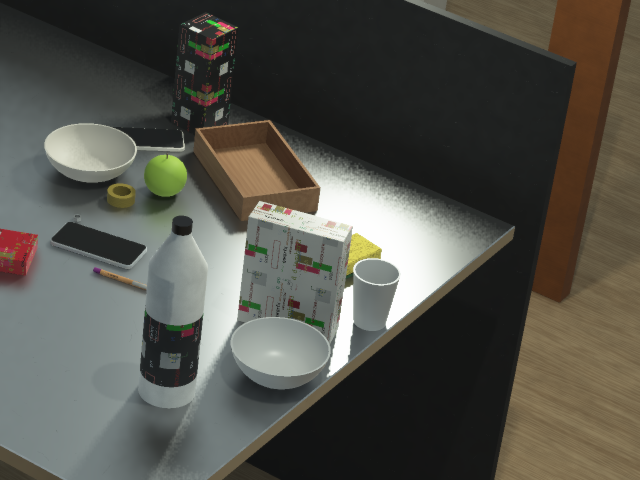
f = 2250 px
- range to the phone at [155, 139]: 4.07 m
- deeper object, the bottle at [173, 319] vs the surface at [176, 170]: The surface at [176, 170]
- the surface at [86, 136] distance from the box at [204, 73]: 0.24 m
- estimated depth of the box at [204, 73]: 4.04 m
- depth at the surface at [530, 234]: 4.07 m
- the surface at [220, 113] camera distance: 4.12 m
